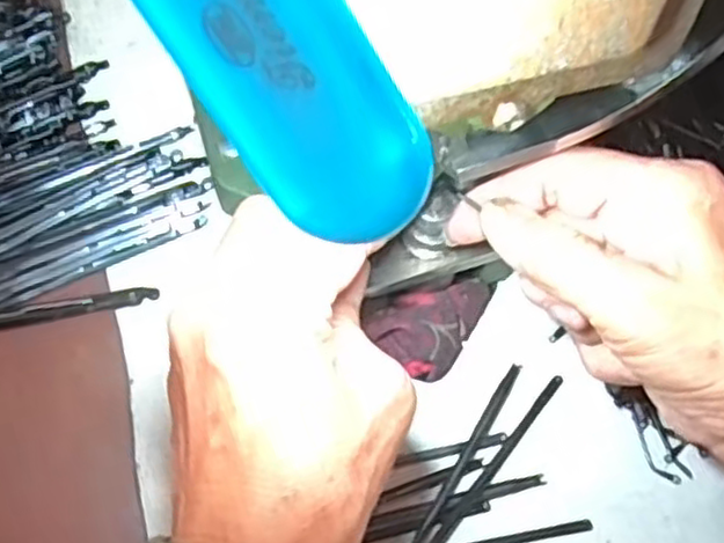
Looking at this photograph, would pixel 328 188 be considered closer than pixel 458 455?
Yes

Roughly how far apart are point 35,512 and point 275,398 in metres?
0.15

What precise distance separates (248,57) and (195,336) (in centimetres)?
11.3

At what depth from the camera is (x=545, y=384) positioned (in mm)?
324

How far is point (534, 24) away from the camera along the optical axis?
176 millimetres

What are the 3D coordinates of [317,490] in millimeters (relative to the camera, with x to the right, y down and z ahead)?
(-11, 56, 201)

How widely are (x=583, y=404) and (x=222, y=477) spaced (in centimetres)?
17.1

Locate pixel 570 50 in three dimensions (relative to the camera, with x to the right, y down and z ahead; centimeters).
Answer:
(4.8, -5.1, 18.7)

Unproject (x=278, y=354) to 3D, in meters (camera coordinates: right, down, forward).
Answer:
(-0.023, 0.023, 0.213)

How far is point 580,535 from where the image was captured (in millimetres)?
297

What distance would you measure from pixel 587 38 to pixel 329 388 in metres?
0.11

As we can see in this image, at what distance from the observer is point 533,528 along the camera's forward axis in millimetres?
297

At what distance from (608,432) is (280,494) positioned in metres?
0.17

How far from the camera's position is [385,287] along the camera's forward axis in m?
0.32

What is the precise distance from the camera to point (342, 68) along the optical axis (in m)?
0.12

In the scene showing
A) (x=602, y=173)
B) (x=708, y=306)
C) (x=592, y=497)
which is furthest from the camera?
(x=592, y=497)

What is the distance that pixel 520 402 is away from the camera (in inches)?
12.59

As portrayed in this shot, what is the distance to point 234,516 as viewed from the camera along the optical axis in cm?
20.0

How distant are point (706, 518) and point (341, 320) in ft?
0.53

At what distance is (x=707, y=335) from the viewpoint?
23.1 centimetres

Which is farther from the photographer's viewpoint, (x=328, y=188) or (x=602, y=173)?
(x=602, y=173)

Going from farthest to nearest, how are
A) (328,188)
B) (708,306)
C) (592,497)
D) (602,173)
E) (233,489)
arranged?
(592,497)
(602,173)
(708,306)
(233,489)
(328,188)

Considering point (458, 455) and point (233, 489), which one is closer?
point (233, 489)
